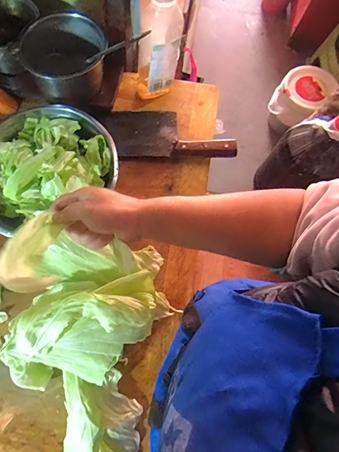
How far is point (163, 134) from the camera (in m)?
0.573
